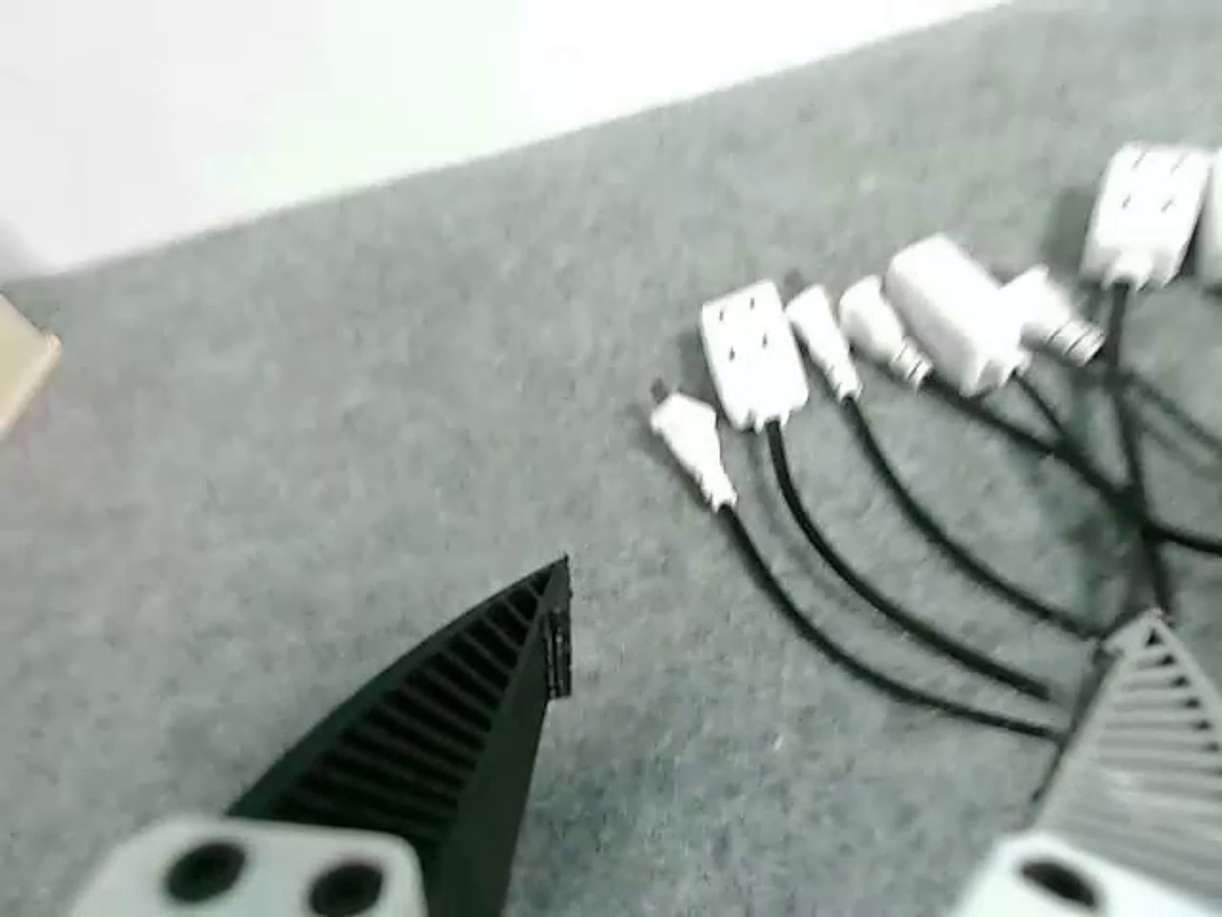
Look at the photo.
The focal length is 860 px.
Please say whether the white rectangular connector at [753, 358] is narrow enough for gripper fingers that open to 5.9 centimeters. yes
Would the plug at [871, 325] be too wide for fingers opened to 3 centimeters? no
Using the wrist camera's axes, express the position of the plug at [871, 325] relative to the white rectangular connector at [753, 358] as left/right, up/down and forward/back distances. right: 4.0 centimeters, then up: 1.1 centimeters, then back: 0.0 centimeters
